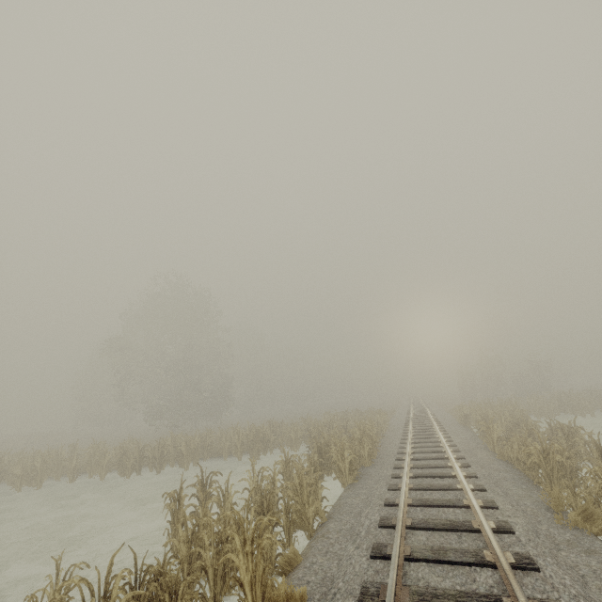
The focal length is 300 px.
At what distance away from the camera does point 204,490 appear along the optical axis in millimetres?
9656

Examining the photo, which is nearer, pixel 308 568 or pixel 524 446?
pixel 308 568

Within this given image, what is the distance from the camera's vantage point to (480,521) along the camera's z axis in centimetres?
600

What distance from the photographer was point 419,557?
5008 mm

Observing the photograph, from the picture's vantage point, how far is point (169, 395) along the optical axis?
3475 centimetres

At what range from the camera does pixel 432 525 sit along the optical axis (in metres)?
6.09

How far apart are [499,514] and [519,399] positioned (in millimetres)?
24915

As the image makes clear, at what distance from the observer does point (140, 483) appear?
1552 cm

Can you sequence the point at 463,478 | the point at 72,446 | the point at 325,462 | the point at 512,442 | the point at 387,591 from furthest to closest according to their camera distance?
1. the point at 72,446
2. the point at 325,462
3. the point at 512,442
4. the point at 463,478
5. the point at 387,591

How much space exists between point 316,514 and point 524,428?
12066 millimetres

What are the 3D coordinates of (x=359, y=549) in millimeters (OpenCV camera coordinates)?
(1089, 4611, 5578)

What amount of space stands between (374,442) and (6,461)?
22.1 meters

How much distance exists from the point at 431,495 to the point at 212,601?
561 centimetres

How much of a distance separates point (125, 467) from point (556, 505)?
18.8m

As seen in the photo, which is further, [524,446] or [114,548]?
[524,446]

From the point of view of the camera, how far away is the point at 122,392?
34906mm

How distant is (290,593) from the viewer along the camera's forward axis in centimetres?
441

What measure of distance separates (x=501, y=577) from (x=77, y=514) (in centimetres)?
1468

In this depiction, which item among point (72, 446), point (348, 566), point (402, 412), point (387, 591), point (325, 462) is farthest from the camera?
point (402, 412)

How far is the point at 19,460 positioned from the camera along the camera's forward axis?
56.5ft

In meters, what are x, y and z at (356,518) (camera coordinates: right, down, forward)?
(1.33, 5.25, 7.26)

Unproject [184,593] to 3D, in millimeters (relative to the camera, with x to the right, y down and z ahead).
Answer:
(-1859, 4673, 4816)
